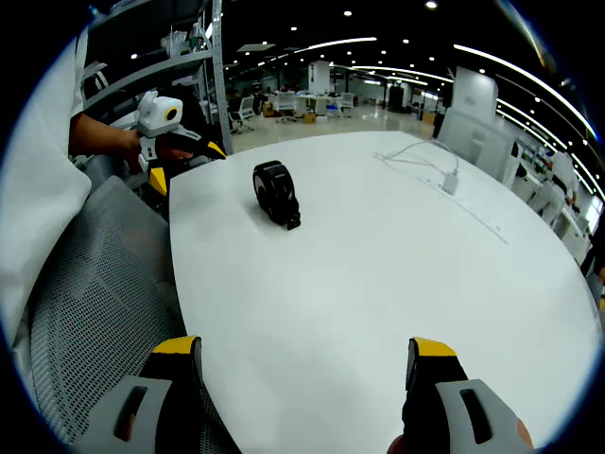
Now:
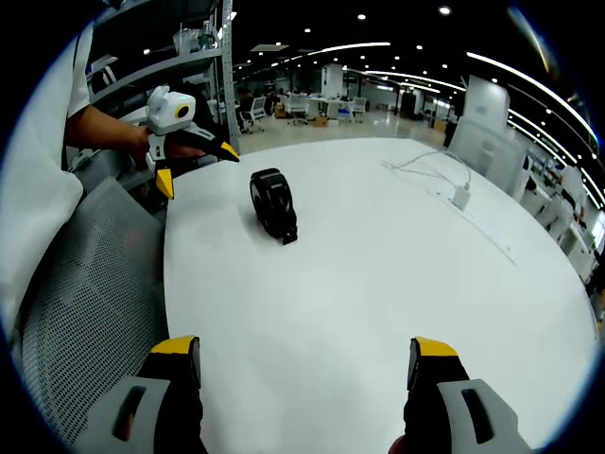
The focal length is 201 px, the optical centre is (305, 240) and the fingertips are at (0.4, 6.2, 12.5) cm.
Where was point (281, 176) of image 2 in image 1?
[283, 167]
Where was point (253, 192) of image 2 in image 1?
[257, 183]
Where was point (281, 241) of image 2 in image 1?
[285, 227]
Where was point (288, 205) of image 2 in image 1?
[291, 194]
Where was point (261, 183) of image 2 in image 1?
[265, 173]
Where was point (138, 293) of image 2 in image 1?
[147, 289]
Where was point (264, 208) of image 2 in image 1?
[268, 197]
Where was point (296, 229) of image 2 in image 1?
[299, 215]
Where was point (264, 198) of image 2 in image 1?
[268, 187]
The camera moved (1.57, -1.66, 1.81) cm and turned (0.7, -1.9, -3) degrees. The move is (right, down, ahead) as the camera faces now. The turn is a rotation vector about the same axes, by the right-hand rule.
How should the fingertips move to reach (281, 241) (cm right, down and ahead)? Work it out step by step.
Match in image 1: (285, 227)
Lens distortion: too large to triangulate
Estimated depth ≈ 27.7 cm
Right of the camera = (x - centre x) * depth / focal length = (281 - 305) * 27.7 / 201 = -3.3 cm
Down from the camera = (y - centre y) * depth / focal length = (241 - 240) * 27.7 / 201 = 0.1 cm
Offset = (right, down, depth) - fingertips = (-3.3, 0.1, 27.7) - (0.4, 6.2, 12.5) = (-3.7, -6.1, 15.2) cm
Is that point where the fingertips would close? no
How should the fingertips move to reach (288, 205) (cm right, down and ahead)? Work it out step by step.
Match in image 1: (291, 194)
Lens distortion: small
With the camera's turn undone = (291, 194) rotated by (-0.7, 1.9, 3) degrees = (300, 196)
Shift in x = 300 - 288 = 12 px
Pixels from centre = 300 - 305 = -5 px
Depth = (focal length * move right - pixels from centre * move ahead) / shift = (201 * 1.57 - (-5) * 1.81) / 12 = (315.57 - (-9.05)) / 12 = 324.62 / 12 = 27.1 cm
Right of the camera = (x - centre x) * depth / focal length = (288 - 305) * 27.1 / 201 = -2.3 cm
Down from the camera = (y - centre y) * depth / focal length = (205 - 240) * 27.1 / 201 = -4.7 cm
Offset = (right, down, depth) - fingertips = (-2.3, -4.7, 27.1) - (0.4, 6.2, 12.5) = (-2.7, -10.9, 14.6) cm
Is that point where the fingertips would close? no
